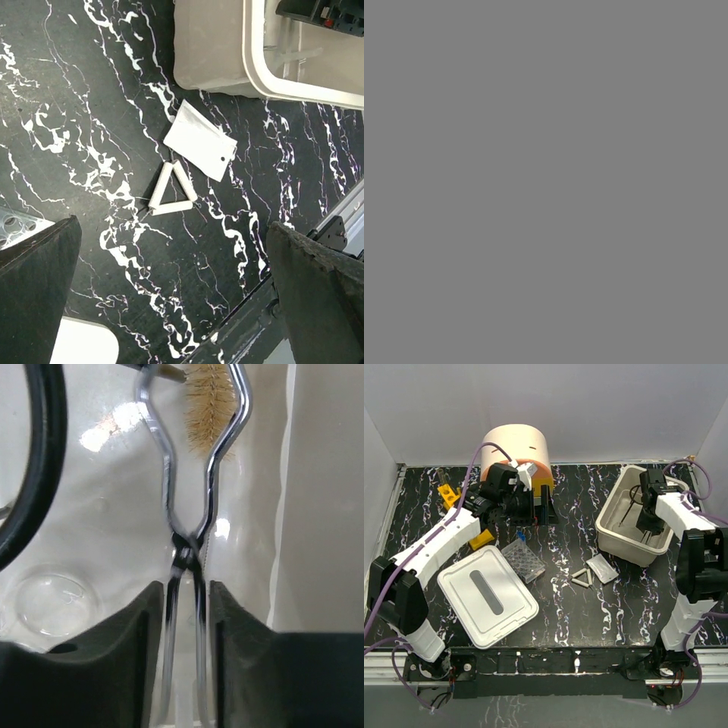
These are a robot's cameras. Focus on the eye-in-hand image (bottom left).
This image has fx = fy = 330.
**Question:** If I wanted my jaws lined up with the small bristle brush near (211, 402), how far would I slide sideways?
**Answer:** Something like 13 mm right.

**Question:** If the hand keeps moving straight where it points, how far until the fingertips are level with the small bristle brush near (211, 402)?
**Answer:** About 77 mm.

